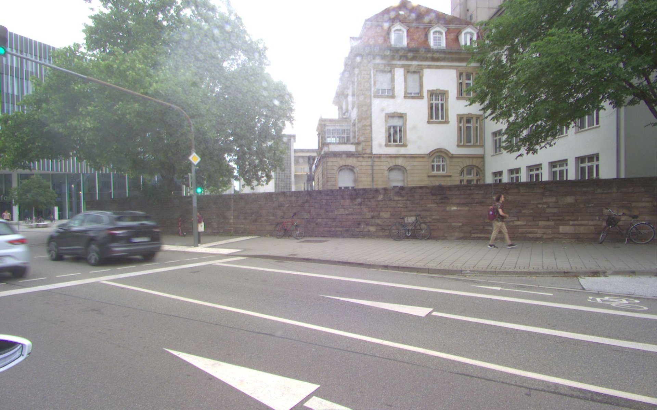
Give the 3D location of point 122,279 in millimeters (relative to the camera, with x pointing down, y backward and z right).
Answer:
(1503, -7683, -4726)

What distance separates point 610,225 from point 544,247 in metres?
2.50

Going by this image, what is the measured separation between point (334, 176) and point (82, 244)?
2204cm

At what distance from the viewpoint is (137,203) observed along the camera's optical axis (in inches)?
872

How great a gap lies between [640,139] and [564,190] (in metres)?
10.2

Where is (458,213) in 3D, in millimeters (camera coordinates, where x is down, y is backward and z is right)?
(87, -14049, 5417)

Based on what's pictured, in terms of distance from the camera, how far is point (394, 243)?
1366cm

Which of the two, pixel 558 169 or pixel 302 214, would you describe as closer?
pixel 302 214

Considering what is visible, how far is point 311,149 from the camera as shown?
59.7 metres

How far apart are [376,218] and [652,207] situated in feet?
32.2

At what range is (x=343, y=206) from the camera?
52.7 feet

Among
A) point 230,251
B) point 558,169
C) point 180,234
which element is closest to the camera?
point 230,251

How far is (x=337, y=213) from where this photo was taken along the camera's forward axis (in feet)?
53.1

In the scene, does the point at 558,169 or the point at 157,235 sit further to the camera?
the point at 558,169

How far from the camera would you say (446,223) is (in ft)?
46.7

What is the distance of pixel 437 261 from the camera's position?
31.2ft

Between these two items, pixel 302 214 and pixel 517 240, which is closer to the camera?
pixel 517 240

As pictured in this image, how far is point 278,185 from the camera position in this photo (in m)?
54.9

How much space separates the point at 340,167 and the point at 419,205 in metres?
16.5

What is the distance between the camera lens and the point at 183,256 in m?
11.9

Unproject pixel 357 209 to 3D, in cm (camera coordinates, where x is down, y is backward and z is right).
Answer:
(-10, -1578, 135)

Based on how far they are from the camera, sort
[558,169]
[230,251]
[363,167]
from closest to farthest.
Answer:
[230,251] → [558,169] → [363,167]

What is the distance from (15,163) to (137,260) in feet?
41.4
